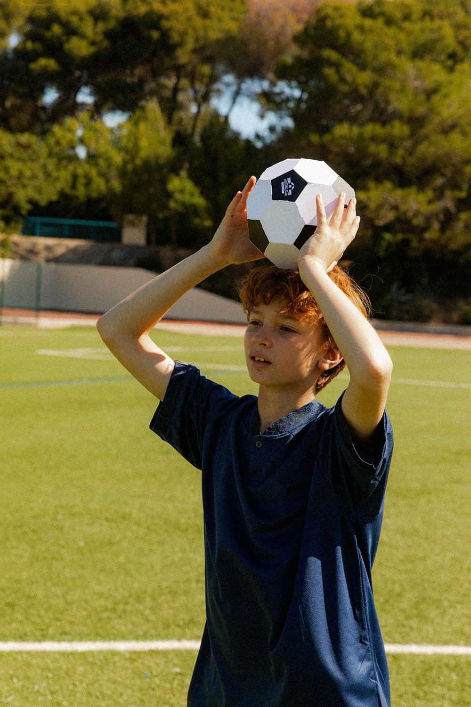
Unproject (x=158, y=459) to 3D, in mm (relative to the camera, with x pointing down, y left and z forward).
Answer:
(961, 704, 6426)

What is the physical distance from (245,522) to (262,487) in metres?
0.10

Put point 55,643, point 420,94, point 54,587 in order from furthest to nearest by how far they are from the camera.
1. point 420,94
2. point 54,587
3. point 55,643

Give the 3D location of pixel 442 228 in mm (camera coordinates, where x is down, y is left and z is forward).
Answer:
(-5311, -8844, 30141)

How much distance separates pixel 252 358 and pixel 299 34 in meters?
33.1

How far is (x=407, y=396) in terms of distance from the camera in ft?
35.0

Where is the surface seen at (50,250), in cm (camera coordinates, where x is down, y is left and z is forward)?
(-534, 958, 3666)

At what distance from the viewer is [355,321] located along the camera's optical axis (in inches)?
59.6

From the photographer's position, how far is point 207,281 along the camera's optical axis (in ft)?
110

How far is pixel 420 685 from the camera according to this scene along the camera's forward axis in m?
2.71

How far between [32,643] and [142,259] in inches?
1281

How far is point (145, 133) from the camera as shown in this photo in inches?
1380

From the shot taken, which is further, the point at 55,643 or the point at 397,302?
the point at 397,302

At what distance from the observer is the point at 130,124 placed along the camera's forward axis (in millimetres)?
35750

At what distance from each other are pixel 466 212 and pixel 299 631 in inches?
1201

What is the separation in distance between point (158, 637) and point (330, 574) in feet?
5.67

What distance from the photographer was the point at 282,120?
3416 cm

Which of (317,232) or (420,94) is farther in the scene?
(420,94)

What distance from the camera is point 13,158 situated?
35.0 m

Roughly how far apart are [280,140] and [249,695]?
3319cm

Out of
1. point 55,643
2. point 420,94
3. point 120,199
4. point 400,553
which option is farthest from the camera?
point 120,199

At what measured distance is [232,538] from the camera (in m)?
1.61

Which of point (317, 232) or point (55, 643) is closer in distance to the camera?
point (317, 232)
